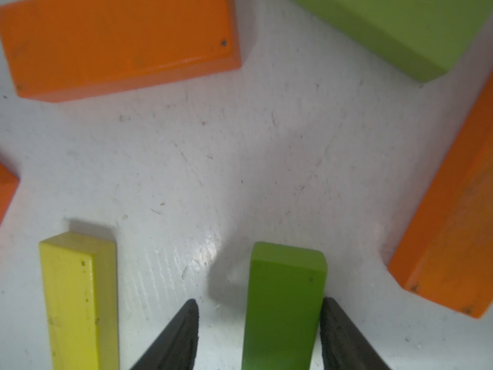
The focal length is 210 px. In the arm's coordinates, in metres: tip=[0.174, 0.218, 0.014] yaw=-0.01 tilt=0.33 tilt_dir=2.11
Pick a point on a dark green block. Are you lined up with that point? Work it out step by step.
Dark green block: at (285, 304)
Spot straight below the gripper: (253, 309)
Offset right in the image ≈ 0.013 m
Offset up in the image ≈ 0.011 m
Image right, in the arm's axes = (cos(yaw), sin(yaw)) = (cos(-0.01), sin(-0.01)) = (1.000, -0.010)
Image up, in the arm's axes = (-sin(yaw), cos(yaw)) = (0.010, 1.000)
Move = offset right × image right + offset up × image up = 0.013 × (1.000, -0.010) + 0.011 × (0.010, 1.000) = (0.013, 0.011) m
New position = tip + move = (0.174, 0.218) + (0.013, 0.011) = (0.187, 0.229) m
Length of the move = √(0.013² + 0.011²) = 0.017 m
Lined up (within 0.02 m)? 0.017 < 0.02, so yes
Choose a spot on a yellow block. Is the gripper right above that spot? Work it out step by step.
Yellow block: at (77, 304)
Spot straight below the gripper: (253, 309)
Offset right in the image ≈ -0.084 m
Offset up in the image ≈ -0.001 m
Image right, in the arm's axes = (cos(yaw), sin(yaw)) = (cos(-0.01), sin(-0.01)) = (1.000, -0.010)
Image up, in the arm's axes = (-sin(yaw), cos(yaw)) = (0.010, 1.000)
Move = offset right × image right + offset up × image up = -0.084 × (1.000, -0.010) + (-0.001) × (0.010, 1.000) = (-0.084, 0.000) m
New position = tip + move = (0.174, 0.218) + (-0.084, 0.000) = (0.090, 0.218) m
Length of the move = √((-0.084)² + 0.000²) = 0.084 m
Lined up (within 0.02 m)? 0.084 ≥ 0.02, so no
